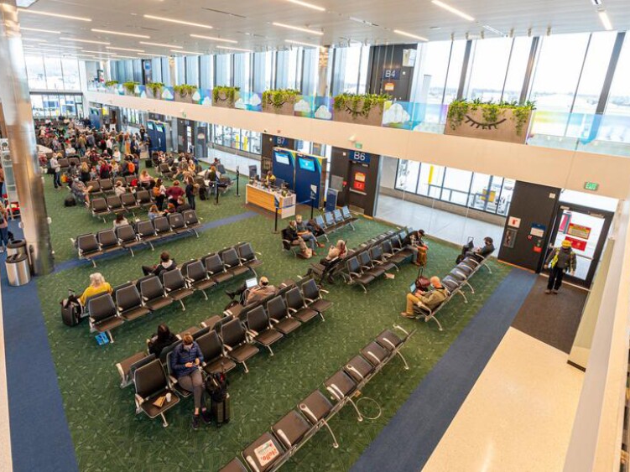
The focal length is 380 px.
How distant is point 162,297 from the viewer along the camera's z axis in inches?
319

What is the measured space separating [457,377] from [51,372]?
23.5 ft

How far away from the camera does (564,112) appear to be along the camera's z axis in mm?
10239

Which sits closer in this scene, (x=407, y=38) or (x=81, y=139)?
(x=407, y=38)

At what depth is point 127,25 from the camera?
1418 cm

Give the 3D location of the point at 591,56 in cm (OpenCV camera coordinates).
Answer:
(868, -566, 1259)

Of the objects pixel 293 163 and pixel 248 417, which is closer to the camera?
pixel 248 417

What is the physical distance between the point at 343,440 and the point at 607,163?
9.43 meters

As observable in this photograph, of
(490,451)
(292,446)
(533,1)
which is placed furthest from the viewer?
(533,1)

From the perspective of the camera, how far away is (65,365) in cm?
647

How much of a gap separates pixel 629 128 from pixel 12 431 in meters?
13.7

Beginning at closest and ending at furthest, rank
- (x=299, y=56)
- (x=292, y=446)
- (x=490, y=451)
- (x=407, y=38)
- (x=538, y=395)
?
(x=292, y=446), (x=490, y=451), (x=538, y=395), (x=407, y=38), (x=299, y=56)

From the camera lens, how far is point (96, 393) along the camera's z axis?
19.5ft

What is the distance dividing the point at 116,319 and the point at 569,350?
30.5 ft

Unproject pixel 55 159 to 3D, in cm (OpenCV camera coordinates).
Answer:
(-1210, -356, 1711)

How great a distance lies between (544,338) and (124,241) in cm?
1094

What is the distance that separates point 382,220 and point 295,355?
9627 mm

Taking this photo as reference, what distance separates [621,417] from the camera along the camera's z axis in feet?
6.09

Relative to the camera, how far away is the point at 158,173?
67.8 feet

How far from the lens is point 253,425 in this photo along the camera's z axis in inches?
222

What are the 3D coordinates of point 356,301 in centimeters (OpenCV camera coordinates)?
(98, 159, 940)

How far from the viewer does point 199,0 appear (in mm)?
9832

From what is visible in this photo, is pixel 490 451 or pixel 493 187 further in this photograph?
pixel 493 187
